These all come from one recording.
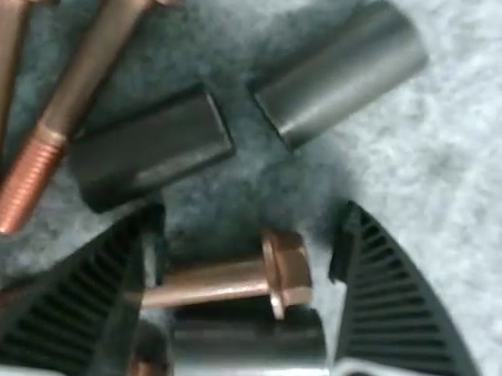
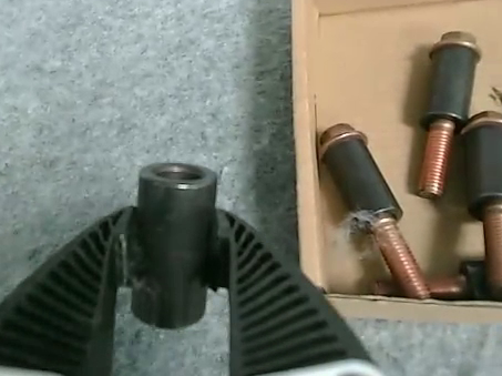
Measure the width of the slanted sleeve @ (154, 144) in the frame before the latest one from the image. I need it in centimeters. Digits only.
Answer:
1.5
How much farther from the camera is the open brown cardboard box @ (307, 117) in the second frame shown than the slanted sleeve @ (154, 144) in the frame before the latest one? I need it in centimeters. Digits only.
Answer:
8.1
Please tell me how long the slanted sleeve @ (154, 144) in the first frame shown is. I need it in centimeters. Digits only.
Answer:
3.2
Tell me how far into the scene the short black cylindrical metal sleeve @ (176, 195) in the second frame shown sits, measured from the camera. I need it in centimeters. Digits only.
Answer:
11.8
